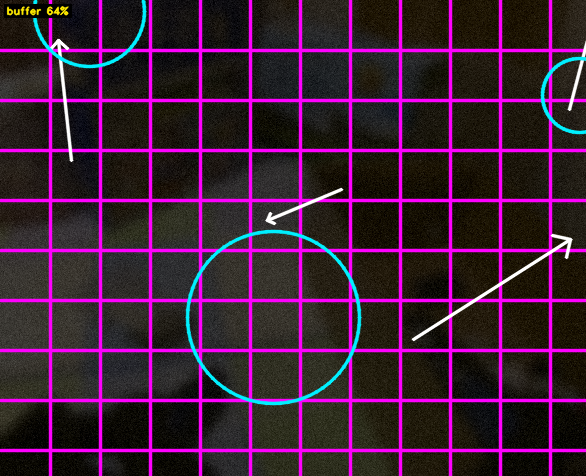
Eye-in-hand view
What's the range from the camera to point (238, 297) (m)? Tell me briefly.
Looks like 0.447m.
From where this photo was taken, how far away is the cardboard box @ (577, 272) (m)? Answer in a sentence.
Its depth is about 0.336m.
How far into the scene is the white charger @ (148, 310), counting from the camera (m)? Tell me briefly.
Estimated at 0.353m.
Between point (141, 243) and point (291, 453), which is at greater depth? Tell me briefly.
Point (141, 243).
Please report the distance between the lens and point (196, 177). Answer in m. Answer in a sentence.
Its depth is about 0.583m.
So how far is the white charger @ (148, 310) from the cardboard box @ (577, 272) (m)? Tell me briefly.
About 0.387m.
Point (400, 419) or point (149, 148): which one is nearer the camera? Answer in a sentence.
Point (400, 419) is closer to the camera.
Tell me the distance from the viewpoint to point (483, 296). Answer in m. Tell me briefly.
About 0.467m from the camera.
